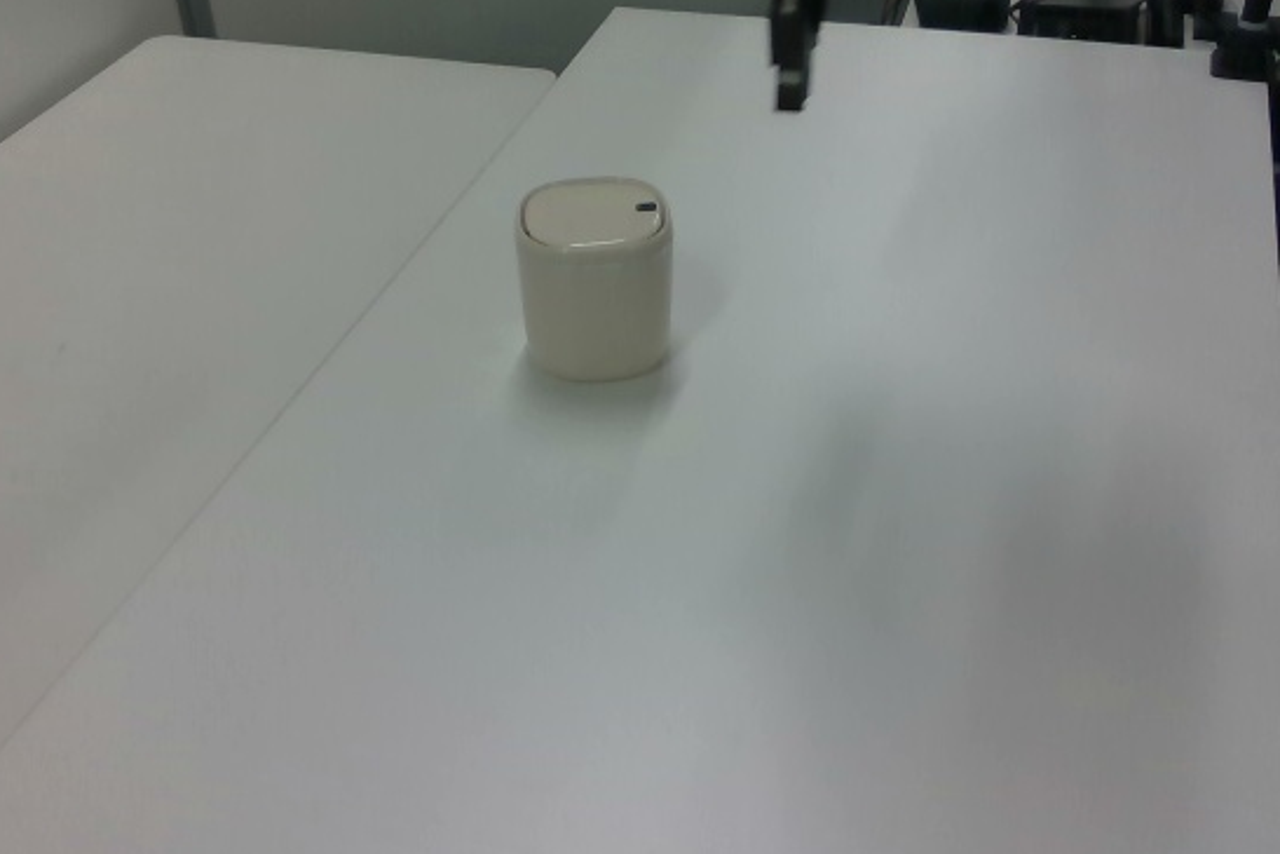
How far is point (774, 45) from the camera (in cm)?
101.3
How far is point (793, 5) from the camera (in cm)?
98.4
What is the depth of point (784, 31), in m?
1.004
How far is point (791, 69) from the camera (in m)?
1.045
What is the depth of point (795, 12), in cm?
98.3
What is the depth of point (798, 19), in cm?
98.5
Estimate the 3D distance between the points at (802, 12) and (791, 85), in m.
0.080
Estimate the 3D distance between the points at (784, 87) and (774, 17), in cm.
7.8
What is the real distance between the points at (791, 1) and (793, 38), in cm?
2.7
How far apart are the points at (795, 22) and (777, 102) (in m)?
0.093
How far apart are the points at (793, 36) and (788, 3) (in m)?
0.024
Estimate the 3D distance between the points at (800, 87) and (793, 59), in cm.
4.0
